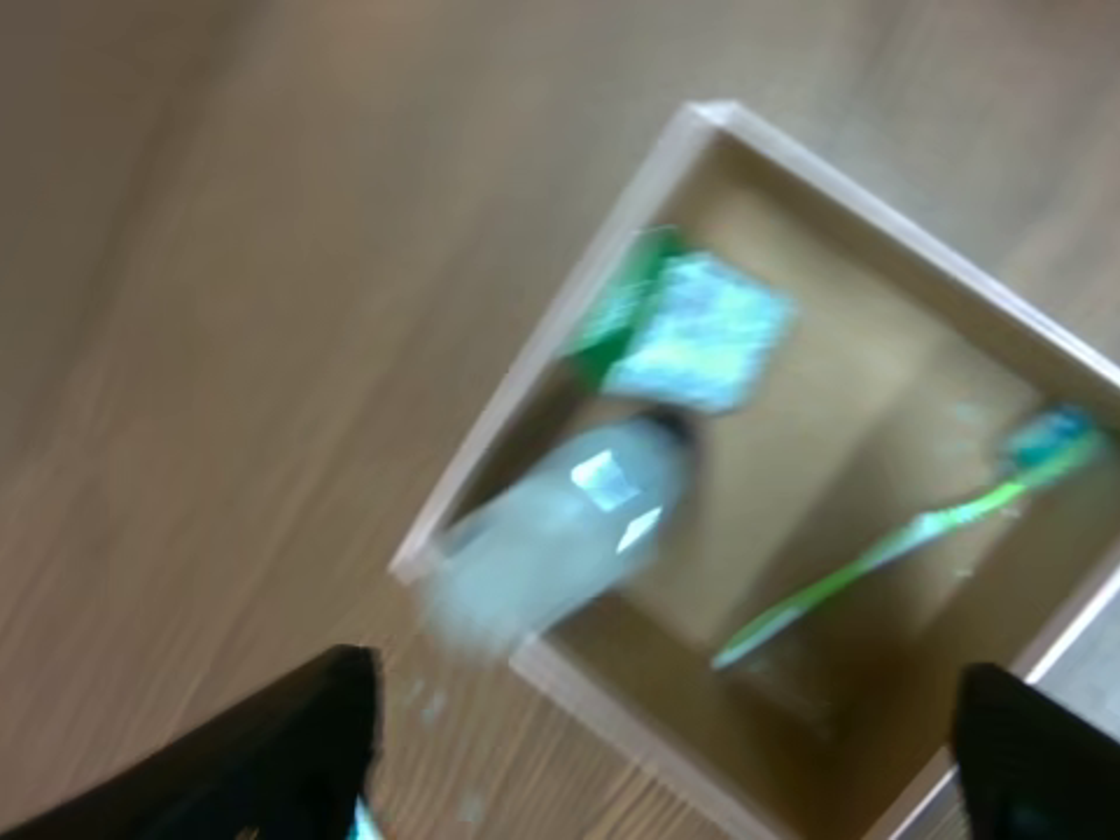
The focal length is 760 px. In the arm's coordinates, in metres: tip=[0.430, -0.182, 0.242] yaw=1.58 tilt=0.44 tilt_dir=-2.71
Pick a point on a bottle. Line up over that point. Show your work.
Bottle: pixel (551, 544)
Where the gripper would land: (767, 469)
Error right in the image ≈ -0.055 m
Error up in the image ≈ -0.008 m
Image right, in the arm's axes = (cos(yaw), sin(yaw)) = (cos(1.58), sin(1.58)) = (-0.009, 1.000)
Image up, in the arm's axes = (-sin(yaw), cos(yaw)) = (-1.000, -0.009)
Move = error right × image right + error up × image up = -0.055 × (-0.009, 1.000) + (-0.008) × (-1.000, -0.009) = (0.008, -0.055) m
Target = tip + move = (0.430, -0.182) + (0.008, -0.055) = (0.438, -0.237) m
Length of the move = √(0.008² + (-0.055)²) = 0.056 m
Lined up already (within 0.02 m)? 0.056 ≥ 0.02, so no
